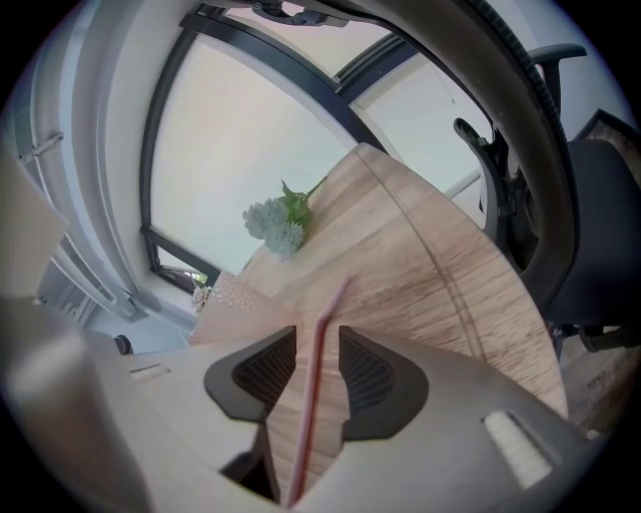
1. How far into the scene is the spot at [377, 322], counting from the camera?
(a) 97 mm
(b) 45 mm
a
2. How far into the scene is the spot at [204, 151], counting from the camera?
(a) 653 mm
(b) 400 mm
a
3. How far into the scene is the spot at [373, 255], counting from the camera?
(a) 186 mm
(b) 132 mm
b
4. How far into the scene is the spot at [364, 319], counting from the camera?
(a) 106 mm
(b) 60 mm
a
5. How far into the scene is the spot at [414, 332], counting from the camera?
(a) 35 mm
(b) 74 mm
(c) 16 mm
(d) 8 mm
b
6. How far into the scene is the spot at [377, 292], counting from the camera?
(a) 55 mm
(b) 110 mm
b
